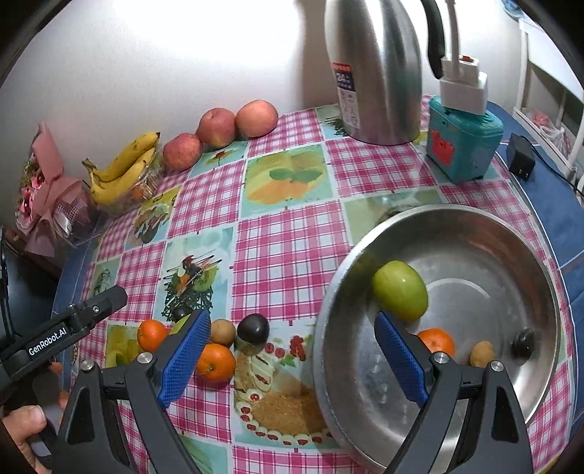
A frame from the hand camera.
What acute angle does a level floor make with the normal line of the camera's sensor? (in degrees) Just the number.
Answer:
55
